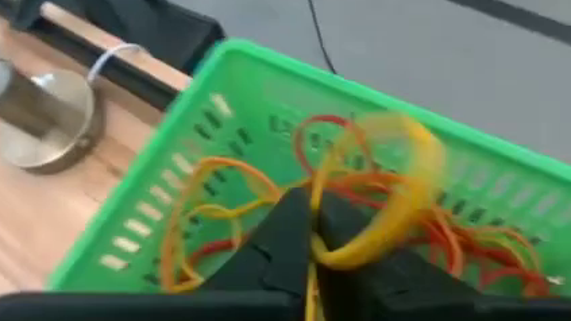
At which pixel can you see the green basket, and how far away, in millimeters?
<172, 161>, 160mm
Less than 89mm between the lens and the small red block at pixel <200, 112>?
I can't see the small red block here.
